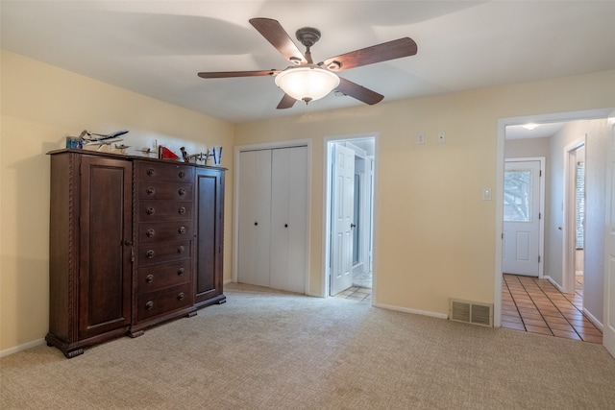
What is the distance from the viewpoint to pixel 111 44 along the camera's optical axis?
7.84 feet

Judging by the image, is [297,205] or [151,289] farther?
[297,205]

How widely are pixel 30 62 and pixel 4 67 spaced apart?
0.19 meters

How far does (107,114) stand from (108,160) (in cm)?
77

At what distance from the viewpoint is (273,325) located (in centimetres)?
313

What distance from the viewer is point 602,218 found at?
317 cm

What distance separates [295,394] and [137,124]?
3067 millimetres

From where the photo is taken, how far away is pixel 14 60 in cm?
253

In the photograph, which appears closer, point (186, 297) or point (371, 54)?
point (371, 54)

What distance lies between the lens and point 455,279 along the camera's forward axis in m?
3.30

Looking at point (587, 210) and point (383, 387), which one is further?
point (587, 210)

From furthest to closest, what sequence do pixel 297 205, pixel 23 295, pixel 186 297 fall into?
pixel 297 205 > pixel 186 297 > pixel 23 295

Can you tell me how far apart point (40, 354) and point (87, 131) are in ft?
6.35

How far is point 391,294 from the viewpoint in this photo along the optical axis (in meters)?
3.62

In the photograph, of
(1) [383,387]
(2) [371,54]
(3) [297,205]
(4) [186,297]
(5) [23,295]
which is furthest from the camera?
(3) [297,205]

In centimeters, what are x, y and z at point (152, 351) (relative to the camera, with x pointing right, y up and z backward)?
(-125, -118, -257)

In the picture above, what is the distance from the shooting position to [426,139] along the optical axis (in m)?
3.43

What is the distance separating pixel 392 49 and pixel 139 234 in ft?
8.41

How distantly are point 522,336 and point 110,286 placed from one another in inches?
145

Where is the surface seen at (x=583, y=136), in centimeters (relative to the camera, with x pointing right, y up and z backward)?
(328, 81, -379)

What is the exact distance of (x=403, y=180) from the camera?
3543 mm

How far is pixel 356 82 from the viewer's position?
9.81 feet

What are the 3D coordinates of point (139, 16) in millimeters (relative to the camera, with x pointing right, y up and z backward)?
(-1067, 1198, -2033)
